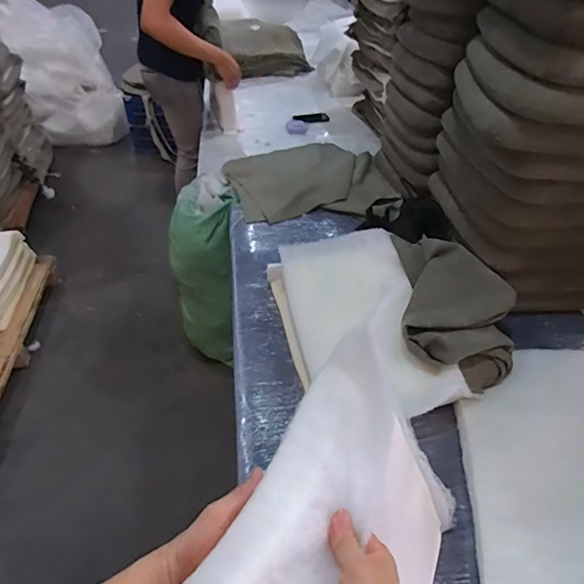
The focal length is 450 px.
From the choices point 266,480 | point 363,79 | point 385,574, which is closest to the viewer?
point 385,574

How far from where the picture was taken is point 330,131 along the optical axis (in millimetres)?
2026

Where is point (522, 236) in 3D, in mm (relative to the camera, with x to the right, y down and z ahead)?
(531, -127, 1038)

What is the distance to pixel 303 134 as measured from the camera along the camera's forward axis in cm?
197.5

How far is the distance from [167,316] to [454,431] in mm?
1353

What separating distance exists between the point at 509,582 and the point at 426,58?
1.303 meters

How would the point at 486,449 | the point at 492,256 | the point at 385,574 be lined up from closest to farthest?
the point at 385,574 → the point at 486,449 → the point at 492,256

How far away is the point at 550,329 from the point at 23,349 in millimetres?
1821

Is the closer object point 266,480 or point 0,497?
point 266,480

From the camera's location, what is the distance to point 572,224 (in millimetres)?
1013

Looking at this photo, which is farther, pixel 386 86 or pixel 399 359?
pixel 386 86

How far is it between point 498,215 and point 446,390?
0.444 m

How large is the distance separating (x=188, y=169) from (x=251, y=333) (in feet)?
3.784

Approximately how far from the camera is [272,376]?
1.015 m

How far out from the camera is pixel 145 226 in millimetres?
2443

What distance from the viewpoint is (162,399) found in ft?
5.753

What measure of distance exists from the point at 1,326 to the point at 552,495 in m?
1.900

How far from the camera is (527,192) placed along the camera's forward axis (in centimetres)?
97.5

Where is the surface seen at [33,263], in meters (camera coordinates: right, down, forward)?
(-1.165, -0.128, 2.036)

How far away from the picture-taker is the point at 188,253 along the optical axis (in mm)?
1508

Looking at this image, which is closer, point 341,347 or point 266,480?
point 266,480

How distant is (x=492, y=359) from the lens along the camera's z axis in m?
0.924

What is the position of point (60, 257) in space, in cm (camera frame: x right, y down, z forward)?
(-116.4, -17.3, 227.0)
